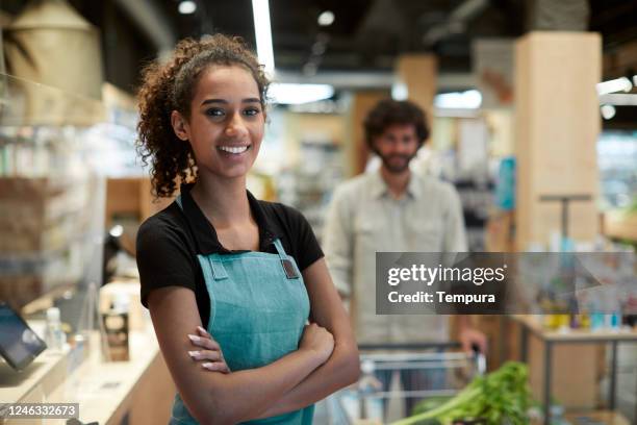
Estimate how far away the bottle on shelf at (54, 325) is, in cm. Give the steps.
Endpoints: (53, 306), (56, 349)
True span ≈ 12.4 cm
Span in the image = √((56 - 53)² + (349 - 306)²) = 43 px
Focal length ≈ 680 px
Depth = focal length · true span / span in the image = 680 · 12.4 / 43 = 196.1 cm
